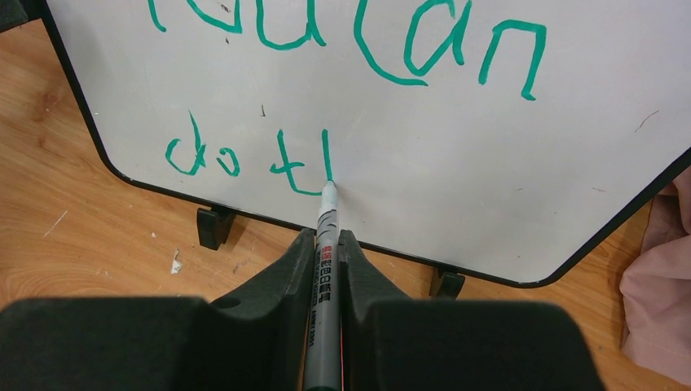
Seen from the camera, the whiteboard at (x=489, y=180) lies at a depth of 173 millimetres.
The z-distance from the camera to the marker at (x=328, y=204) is 171 millimetres.
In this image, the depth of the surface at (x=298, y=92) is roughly 164 millimetres.
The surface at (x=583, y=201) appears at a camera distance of 170 millimetres.
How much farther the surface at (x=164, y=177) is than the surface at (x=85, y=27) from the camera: 56 millimetres.
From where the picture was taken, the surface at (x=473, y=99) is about 149 millimetres away.
